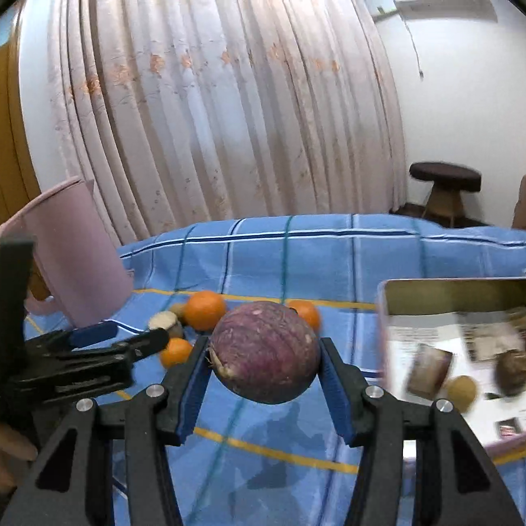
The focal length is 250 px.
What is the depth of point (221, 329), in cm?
10.2
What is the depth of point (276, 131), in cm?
112.8
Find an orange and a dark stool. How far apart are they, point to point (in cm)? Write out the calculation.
Orange: at (204, 309), depth ≈ 25.3 cm
Dark stool: at (452, 179), depth ≈ 127.0 cm
Gap across the image ≈ 158.1 cm
Depth gap = 127.0 - 25.3 = 101.7 cm
Straight-line distance = √(gap across the image² + depth gap²) = √(158.1² + 101.7²) = 188.0 cm
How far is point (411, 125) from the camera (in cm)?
168.6
